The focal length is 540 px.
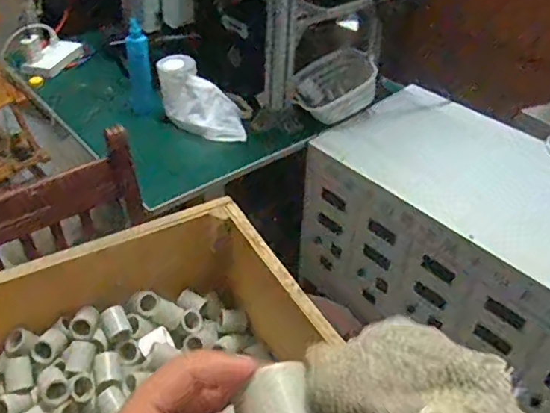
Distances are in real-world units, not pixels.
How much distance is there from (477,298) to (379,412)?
87.3cm

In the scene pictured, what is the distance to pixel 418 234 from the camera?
3.400 ft

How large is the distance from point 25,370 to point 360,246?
703 mm

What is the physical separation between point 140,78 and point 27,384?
71.1 centimetres

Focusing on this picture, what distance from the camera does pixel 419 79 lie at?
1.169m

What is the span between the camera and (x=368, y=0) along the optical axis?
999 mm

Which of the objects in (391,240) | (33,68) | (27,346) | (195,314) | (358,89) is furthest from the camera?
(33,68)

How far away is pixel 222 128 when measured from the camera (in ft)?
3.736

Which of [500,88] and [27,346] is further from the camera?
[500,88]

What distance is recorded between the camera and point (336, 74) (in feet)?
3.929

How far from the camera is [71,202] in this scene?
868 millimetres

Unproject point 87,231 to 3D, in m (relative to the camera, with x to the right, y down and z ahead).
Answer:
(-0.313, 0.043, 0.881)

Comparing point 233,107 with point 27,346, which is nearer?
point 27,346

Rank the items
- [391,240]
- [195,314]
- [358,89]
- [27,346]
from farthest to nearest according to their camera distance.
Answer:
1. [358,89]
2. [391,240]
3. [195,314]
4. [27,346]

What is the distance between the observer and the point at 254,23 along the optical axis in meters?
1.192

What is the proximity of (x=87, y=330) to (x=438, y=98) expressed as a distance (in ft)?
2.687

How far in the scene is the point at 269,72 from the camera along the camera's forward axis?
1.152 metres

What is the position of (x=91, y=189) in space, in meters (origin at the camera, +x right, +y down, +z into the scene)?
(-0.310, -0.029, 0.889)

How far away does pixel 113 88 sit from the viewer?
55.36 inches

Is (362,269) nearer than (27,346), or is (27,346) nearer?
(27,346)

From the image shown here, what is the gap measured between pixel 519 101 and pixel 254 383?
3.551 ft

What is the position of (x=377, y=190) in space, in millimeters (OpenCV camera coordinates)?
(190, -30, 1052)

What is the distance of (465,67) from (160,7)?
26.33 inches
